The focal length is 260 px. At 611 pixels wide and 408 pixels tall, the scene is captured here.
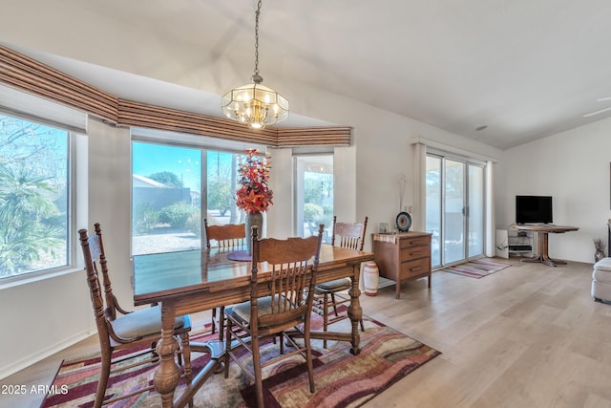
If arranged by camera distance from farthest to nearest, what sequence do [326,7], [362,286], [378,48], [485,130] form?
[485,130] > [362,286] > [378,48] > [326,7]

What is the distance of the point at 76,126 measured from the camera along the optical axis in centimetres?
229

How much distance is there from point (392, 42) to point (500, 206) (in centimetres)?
564

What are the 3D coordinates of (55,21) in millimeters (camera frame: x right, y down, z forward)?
(-1710, -1249, 1779)

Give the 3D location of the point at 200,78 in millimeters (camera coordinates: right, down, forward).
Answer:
(-962, -1141, 2369)

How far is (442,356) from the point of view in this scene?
2051 millimetres

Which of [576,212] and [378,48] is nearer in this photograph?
[378,48]

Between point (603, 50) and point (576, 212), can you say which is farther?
point (576, 212)

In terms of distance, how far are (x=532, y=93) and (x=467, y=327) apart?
3.38 metres

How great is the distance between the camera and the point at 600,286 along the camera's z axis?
313 centimetres

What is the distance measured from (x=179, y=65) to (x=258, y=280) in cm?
200

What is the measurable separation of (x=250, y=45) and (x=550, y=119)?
215 inches

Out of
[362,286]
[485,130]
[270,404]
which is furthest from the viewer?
[485,130]

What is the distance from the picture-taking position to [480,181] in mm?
5730

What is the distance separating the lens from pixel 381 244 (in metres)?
3.55

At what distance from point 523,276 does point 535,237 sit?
211 centimetres

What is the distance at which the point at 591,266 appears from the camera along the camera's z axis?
4.98 m

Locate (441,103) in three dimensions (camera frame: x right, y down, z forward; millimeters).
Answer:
(1932, -1424, 3689)

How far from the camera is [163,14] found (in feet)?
6.47

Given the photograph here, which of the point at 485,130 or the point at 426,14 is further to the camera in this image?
the point at 485,130

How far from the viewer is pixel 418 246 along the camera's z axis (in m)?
3.55

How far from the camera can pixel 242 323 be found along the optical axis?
5.49ft

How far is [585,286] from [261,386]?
492 centimetres
